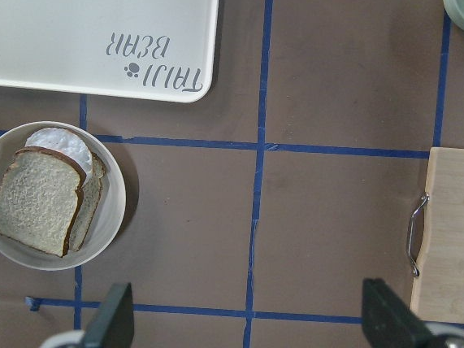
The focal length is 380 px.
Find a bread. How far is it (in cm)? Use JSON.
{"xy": [39, 197], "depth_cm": 48.6}
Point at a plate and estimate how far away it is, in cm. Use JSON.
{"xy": [106, 224], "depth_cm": 50.6}
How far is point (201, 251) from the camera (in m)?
0.522
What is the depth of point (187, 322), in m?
0.531
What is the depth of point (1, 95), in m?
0.513
